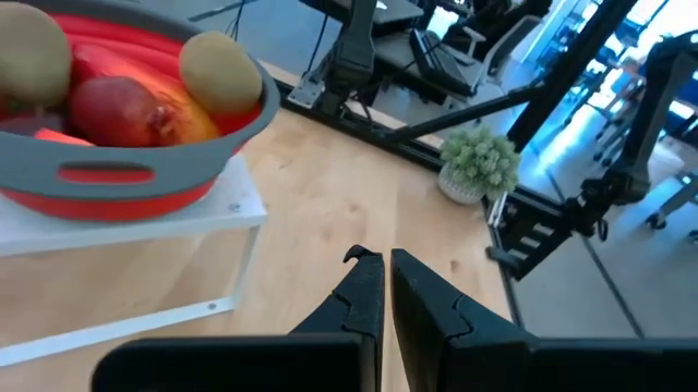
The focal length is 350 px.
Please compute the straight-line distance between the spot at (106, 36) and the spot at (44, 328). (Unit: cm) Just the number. 23.6
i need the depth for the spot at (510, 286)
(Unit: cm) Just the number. 54.6
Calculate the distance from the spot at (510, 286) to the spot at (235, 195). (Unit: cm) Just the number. 45.5
